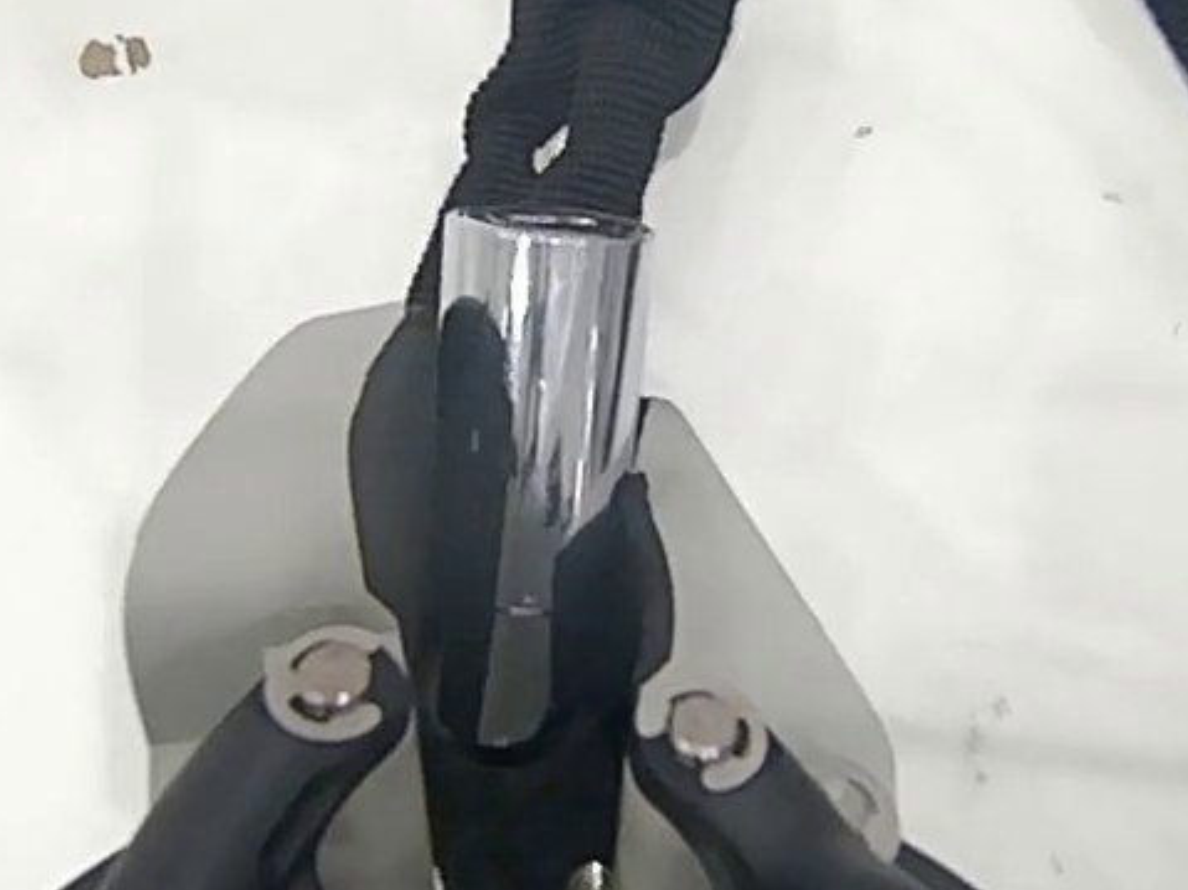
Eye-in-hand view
Estimate depth: the shiny silver cylindrical lock. Report lengths in centimetres. Number only.
Answer: 10.3
Give me the width of the shiny silver cylindrical lock, please. Report lengths in centimetres. Number only.
Answer: 1.6
I'm curious how long the shiny silver cylindrical lock is. Report lengths in centimetres. Number only.
Answer: 4.7
